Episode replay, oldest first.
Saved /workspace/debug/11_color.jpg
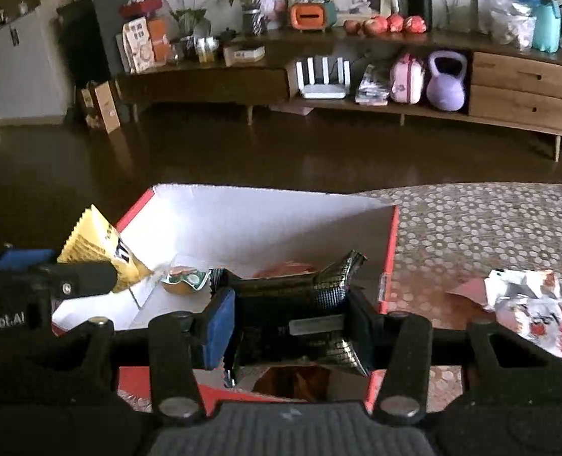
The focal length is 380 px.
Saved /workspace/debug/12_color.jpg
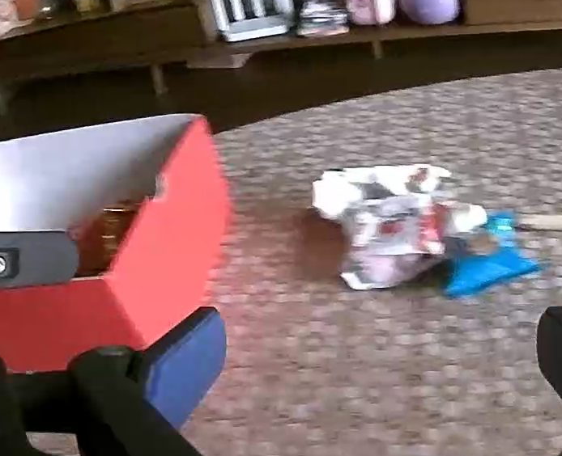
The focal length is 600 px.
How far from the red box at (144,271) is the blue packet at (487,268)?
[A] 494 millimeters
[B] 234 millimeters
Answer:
B
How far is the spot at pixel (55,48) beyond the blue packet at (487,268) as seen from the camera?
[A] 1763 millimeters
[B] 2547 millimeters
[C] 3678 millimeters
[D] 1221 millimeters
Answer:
A
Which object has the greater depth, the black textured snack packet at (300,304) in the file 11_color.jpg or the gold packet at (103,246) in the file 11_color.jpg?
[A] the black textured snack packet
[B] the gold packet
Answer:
B
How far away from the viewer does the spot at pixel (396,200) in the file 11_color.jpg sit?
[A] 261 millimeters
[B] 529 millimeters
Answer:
B
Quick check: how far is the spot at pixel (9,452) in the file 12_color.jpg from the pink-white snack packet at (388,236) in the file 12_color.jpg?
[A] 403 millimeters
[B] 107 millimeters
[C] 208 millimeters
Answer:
A
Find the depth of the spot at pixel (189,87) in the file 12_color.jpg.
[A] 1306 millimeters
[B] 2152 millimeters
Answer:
B
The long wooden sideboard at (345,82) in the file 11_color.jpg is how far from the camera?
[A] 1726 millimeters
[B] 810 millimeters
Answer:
A
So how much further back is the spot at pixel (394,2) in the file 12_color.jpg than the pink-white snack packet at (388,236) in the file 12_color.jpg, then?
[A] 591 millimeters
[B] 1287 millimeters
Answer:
B
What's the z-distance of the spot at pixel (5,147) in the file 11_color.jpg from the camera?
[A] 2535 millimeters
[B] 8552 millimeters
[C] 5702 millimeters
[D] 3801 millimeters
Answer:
A
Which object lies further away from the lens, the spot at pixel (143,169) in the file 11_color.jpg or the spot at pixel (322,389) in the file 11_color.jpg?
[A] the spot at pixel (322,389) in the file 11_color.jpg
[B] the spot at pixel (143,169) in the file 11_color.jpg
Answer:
B
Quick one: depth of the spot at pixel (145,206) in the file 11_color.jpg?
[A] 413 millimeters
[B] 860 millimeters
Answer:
A
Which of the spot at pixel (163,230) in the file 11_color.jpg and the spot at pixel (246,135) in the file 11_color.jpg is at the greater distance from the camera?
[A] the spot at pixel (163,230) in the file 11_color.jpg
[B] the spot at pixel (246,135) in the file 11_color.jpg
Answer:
B
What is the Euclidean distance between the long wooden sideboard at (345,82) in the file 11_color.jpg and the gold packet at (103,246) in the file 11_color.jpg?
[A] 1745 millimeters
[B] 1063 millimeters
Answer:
A
